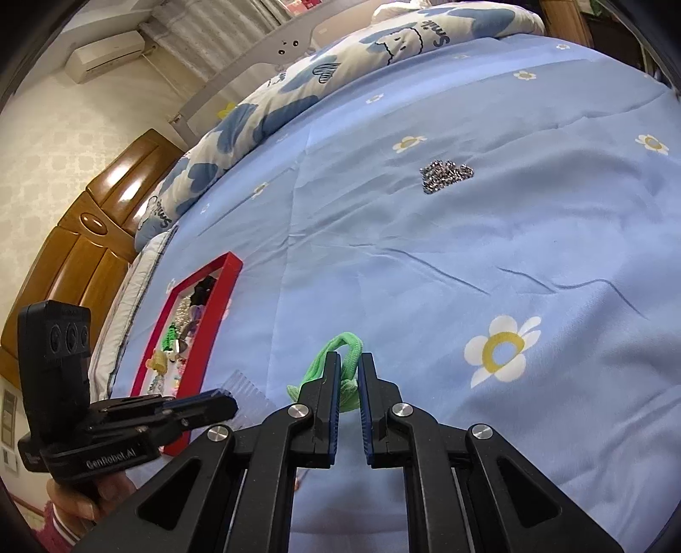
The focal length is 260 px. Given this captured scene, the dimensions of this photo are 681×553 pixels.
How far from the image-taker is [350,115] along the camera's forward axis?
48.7 centimetres

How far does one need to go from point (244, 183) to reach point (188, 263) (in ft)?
0.830

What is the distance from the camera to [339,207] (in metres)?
0.301

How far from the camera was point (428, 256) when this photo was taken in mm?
192

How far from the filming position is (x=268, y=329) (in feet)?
0.812

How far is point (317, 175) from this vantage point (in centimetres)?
38.3

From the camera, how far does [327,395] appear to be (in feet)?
0.294

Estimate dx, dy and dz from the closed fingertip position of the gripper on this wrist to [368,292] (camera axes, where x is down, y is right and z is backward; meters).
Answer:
(-0.036, 0.016, -0.076)

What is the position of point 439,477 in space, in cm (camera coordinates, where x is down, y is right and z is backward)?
(4.6, 2.3, -5.0)

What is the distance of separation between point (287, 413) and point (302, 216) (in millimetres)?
296

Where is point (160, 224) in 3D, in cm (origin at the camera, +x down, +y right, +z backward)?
(-29.2, -80.3, -89.9)

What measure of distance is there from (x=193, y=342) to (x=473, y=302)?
0.937 feet

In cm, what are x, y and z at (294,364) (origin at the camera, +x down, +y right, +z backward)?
(5.8, -4.1, -20.4)

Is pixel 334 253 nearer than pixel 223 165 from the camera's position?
Yes

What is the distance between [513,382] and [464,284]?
2.96 inches

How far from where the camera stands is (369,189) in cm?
28.8

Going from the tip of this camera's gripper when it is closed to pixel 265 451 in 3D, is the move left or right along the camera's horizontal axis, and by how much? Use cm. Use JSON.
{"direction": "left", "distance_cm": 2.3}

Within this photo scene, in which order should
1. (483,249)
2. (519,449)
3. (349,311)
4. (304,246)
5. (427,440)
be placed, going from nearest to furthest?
(427,440) < (519,449) < (483,249) < (349,311) < (304,246)

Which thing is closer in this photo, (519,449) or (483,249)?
(519,449)

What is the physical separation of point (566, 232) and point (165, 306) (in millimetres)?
587

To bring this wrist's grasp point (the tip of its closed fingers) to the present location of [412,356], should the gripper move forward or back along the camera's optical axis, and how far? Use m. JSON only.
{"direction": "forward", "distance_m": 0.026}

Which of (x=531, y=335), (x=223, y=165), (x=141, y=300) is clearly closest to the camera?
(x=531, y=335)

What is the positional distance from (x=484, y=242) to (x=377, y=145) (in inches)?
10.09

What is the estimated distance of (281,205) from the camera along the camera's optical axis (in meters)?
0.396

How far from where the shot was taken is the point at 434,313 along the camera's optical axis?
0.163 metres

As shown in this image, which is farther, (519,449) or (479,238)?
(479,238)

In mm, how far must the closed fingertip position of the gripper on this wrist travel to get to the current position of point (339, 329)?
72
